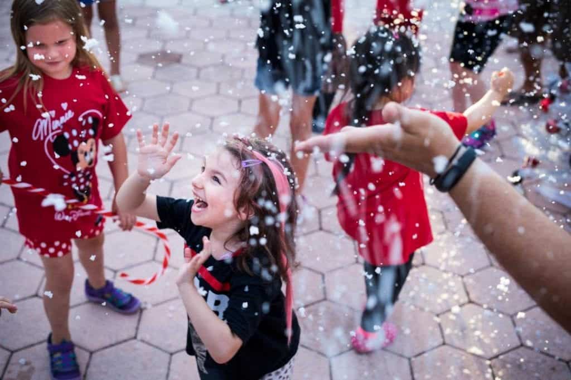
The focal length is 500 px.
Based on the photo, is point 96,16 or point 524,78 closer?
point 524,78

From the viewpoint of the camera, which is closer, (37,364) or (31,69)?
(31,69)

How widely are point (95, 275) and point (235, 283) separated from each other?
1125 millimetres

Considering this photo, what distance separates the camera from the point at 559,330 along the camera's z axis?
2270mm

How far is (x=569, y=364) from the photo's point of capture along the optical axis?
2.14m

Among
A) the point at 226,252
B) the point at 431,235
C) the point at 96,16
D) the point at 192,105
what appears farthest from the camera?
the point at 96,16

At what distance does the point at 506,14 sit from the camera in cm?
298

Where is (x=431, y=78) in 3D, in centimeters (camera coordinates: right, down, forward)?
(118, -90, 403)

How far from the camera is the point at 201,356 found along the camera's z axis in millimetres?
1475

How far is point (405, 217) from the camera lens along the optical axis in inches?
71.6

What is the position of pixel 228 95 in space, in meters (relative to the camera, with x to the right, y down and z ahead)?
(-0.42, -0.69, 3.68)

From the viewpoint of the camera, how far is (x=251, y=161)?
4.42 feet

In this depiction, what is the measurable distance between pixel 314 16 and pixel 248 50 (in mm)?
1837

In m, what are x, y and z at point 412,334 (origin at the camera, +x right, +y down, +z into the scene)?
(0.56, 0.64, 2.22)

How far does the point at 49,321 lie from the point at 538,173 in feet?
9.16

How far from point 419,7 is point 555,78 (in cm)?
142

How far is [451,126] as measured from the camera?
5.43 ft

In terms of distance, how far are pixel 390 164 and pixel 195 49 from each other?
295 centimetres

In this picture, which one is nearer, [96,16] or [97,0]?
[97,0]

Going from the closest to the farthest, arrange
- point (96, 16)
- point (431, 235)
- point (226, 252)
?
point (226, 252)
point (431, 235)
point (96, 16)

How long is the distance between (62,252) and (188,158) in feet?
4.54

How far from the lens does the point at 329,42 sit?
2650mm

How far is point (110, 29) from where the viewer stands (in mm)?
3568
